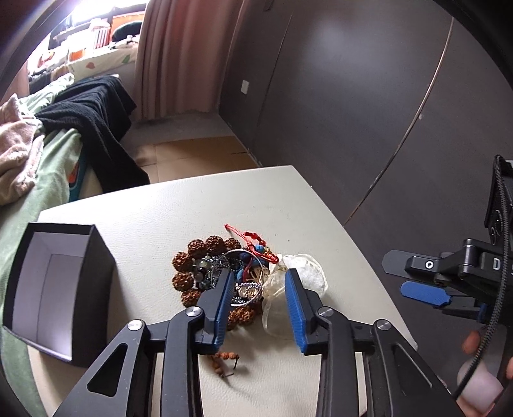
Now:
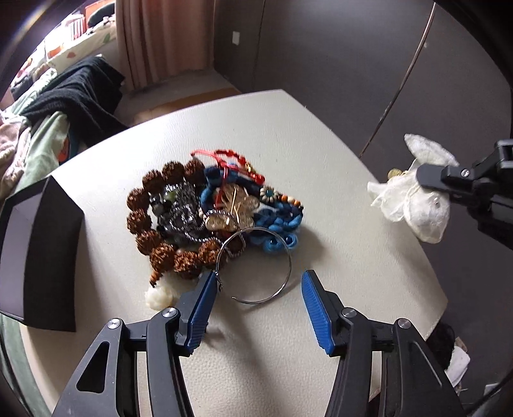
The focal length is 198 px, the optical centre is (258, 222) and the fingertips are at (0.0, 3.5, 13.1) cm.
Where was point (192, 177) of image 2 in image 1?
[230, 253]
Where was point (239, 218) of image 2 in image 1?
[263, 289]
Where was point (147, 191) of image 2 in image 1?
[191, 257]
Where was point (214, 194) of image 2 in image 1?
[245, 270]
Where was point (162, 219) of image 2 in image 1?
[202, 284]
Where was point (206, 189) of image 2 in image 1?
[242, 266]
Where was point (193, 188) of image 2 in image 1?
[228, 262]
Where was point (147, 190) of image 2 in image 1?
[192, 256]
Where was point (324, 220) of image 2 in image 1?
[320, 290]
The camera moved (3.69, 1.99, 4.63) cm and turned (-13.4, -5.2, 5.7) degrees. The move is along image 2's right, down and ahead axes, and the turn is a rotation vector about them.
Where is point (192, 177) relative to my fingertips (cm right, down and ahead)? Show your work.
In image 1: (230, 253)
Lens distortion: small
Without the rotation = (230, 253) rotated by (13.4, 5.2, -5.7) degrees = (249, 208)
Disparity in x = 249 − 192 = 57 px
Pixels from centre = 249 − 258 = -9 px
Depth = (focal length × move right − pixels from centre × move ahead) / disparity = (198 × 3.69 − (-9) × 4.63) / 57 = (730.62 − (-41.67)) / 57 = 772.29 / 57 = 13.5 cm
Right of the camera ≈ -4.8 cm
Down from the camera ≈ -3.3 cm
From the fingertips = (right, down, depth) − fingertips = (-4.8, -3.3, 13.5) − (0.0, 3.5, 13.1) = (-4.8, -6.8, 0.4) cm
Between the fingers? no
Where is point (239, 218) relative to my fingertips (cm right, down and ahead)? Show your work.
In image 1: (263, 289)
Lens distortion: small
Without the rotation = (263, 289) rotated by (13.4, 5.2, -5.7) degrees = (285, 239)
Disparity in x = 285 − 239 = 46 px
Pixels from centre = 285 − 258 = 27 px
Depth = (focal length × move right − pixels from centre × move ahead) / disparity = (198 × 3.69 − 27 × 4.63) / 46 = (730.62 − 125.01) / 46 = 605.61 / 46 = 13.2 cm
Right of the camera = (x − centre x) × depth / focal length = (239 − 258) × 13.2 / 198 = -1.3 cm
Down from the camera = (y − centre y) × depth / focal length = (218 − 222) × 13.2 / 198 = -0.3 cm
From the fingertips = (right, down, depth) − fingertips = (-1.3, -0.3, 13.2) − (0.0, 3.5, 13.1) = (-1.3, -3.8, 0.1) cm
Between the fingers? no
